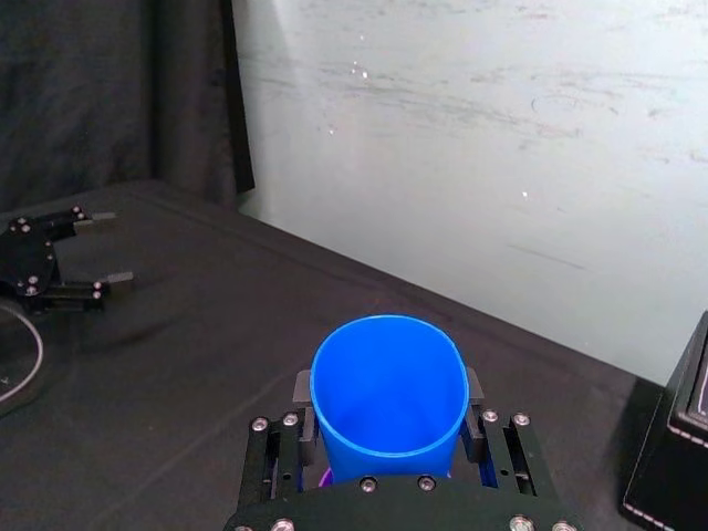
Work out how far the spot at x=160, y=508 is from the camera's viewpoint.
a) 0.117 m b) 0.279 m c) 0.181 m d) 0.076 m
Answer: b
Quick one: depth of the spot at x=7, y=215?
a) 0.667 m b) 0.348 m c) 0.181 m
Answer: a
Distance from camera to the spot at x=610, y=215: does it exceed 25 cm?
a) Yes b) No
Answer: a
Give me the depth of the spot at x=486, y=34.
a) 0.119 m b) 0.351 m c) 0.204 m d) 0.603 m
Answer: d
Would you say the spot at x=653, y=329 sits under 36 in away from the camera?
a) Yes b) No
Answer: a
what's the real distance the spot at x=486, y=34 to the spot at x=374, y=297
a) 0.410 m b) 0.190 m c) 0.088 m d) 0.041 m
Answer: a
